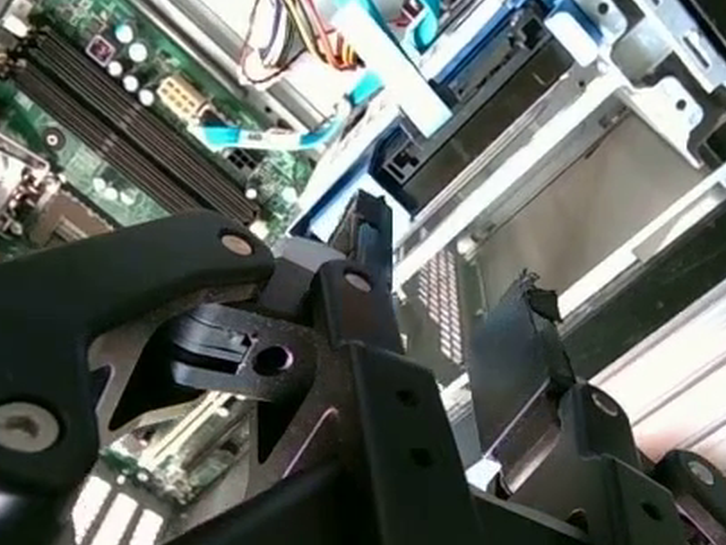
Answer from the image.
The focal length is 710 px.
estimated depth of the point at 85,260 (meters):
0.090
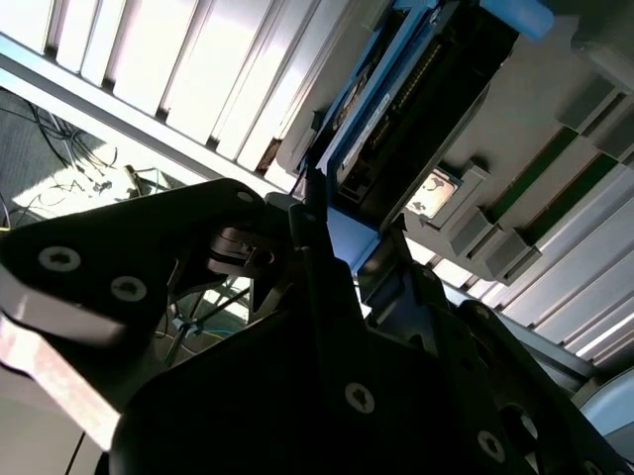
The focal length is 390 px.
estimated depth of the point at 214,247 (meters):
0.103
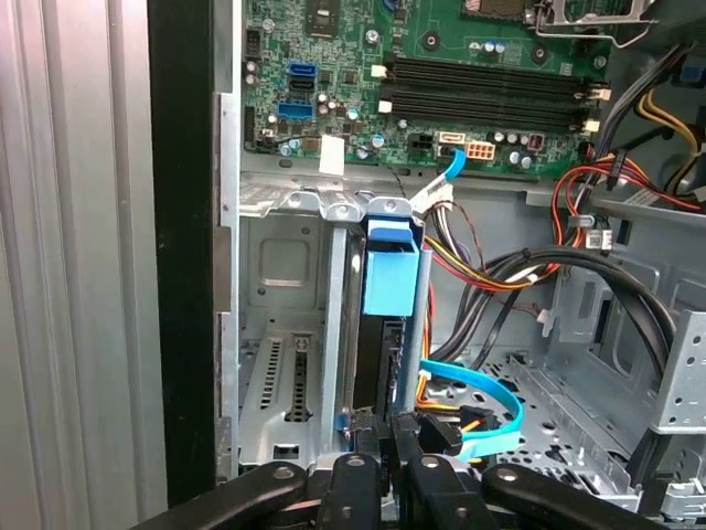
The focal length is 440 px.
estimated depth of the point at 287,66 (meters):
0.279
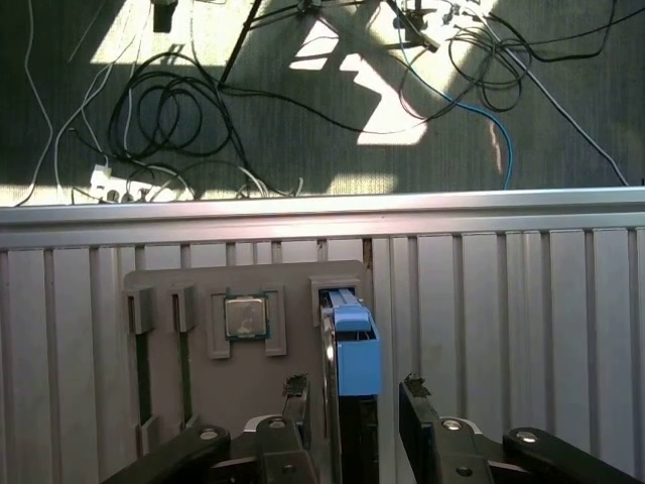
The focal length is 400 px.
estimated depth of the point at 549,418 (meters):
0.351
